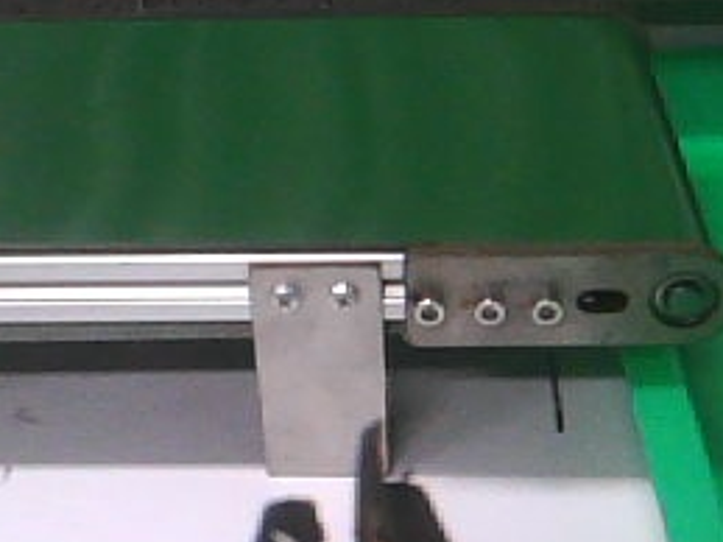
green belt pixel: (29,129)
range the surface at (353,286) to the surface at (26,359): 0.134 meters.
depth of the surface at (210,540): 0.359 meters.
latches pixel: Not in frame.
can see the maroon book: No.
